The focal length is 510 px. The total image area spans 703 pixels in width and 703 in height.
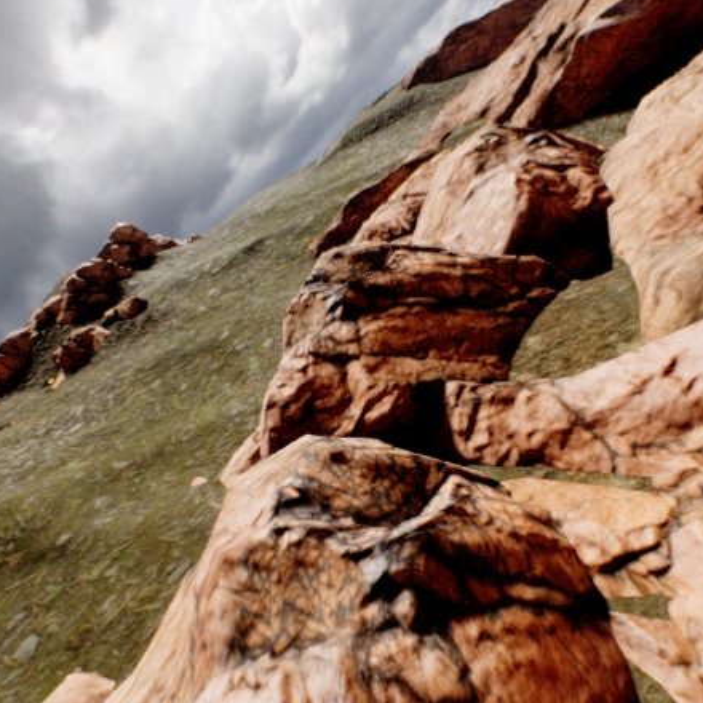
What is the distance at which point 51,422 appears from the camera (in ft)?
156

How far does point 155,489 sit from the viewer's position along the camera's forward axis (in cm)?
2898

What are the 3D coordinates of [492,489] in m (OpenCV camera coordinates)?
(4.61, 4.54, 16.48)

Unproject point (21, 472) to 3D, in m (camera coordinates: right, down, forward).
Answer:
(-25.30, 9.29, 38.54)

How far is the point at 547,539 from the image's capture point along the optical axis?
555 inches

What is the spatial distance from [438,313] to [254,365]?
56.9 feet

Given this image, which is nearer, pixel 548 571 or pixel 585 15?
pixel 548 571

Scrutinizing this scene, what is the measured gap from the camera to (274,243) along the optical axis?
60.9 meters

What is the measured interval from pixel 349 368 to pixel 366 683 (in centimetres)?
1474

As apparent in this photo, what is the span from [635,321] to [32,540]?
33800mm

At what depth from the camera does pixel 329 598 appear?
11118mm

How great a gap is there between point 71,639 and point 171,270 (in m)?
55.5

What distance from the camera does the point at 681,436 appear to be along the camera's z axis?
1526cm

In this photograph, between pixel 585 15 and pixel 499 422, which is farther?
pixel 585 15

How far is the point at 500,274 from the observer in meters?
26.2

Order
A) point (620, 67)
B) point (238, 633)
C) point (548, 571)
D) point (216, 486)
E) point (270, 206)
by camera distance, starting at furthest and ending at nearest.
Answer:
point (270, 206) → point (620, 67) → point (216, 486) → point (548, 571) → point (238, 633)

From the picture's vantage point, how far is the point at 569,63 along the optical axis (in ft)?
140

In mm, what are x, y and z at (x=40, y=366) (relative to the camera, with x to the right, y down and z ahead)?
(-38955, 2016, 63848)

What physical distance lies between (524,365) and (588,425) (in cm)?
561

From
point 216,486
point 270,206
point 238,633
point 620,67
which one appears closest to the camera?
point 238,633

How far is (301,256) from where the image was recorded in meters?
54.3

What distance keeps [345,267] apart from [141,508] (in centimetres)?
1752

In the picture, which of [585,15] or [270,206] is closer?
[585,15]
